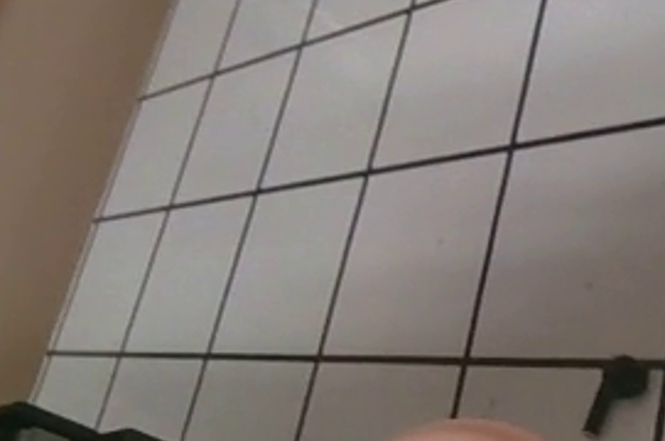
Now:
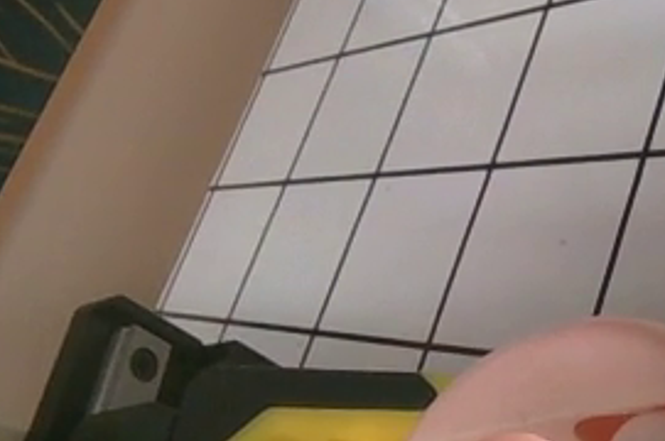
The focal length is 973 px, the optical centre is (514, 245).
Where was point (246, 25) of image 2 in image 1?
[120, 51]
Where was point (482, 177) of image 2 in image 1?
[359, 184]
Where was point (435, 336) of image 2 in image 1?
[325, 347]
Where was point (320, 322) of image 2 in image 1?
[212, 345]
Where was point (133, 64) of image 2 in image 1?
[3, 101]
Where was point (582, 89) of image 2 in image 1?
[449, 88]
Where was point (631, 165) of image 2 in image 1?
[500, 159]
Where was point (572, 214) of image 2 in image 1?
[448, 212]
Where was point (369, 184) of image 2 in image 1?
[251, 202]
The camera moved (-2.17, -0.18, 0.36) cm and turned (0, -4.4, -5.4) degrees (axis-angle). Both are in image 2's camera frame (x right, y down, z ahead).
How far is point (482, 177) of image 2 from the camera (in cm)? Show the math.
Match in image 1: (359, 184)
Lens distortion: small
Without the rotation = (359, 184) rotated by (0, 4.4, 5.4) degrees = (441, 174)
Disparity in x = 441 - 482 = -41 px
Pixels from centre = 441 - 514 = -73 px
Depth = (focal length · move right - pixels from centre · move ahead) / disparity = (973 · (-2.17) - (-73) · 0.36) / (-41) = (-2111.41 - (-26.28)) / (-41) = -2085.13 / (-41) = 50.9 cm
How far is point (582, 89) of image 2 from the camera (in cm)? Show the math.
Match in image 1: (449, 88)
Lens distortion: small
Without the rotation = (449, 88) rotated by (0, 4.4, 5.4) degrees = (539, 86)
Disparity in x = 539 - 582 = -43 px
Pixels from centre = 539 - 514 = 25 px
Depth = (focal length · move right - pixels from centre · move ahead) / disparity = (973 · (-2.17) - 25 · 0.36) / (-43) = (-2111.41 - 9) / (-43) = -2120.41 / (-43) = 49.3 cm
